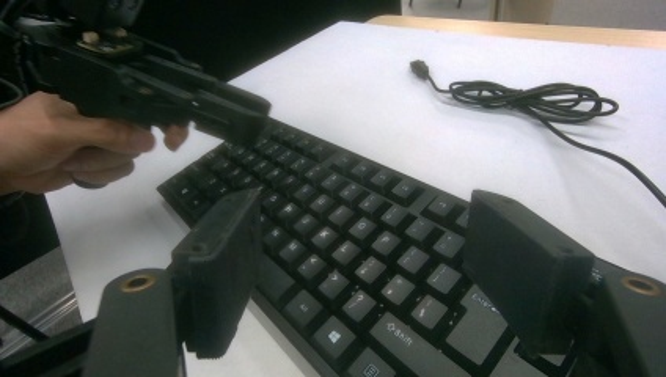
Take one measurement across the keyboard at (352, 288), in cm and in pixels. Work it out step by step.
Real size ~ 12.5 cm
Endpoints: (292, 341), (456, 197)
Size in the image = sqrt((456 - 292)**2 + (341 - 197)**2) = 218 px
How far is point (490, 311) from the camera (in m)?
0.15
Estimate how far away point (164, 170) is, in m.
0.35
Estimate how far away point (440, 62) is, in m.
0.40
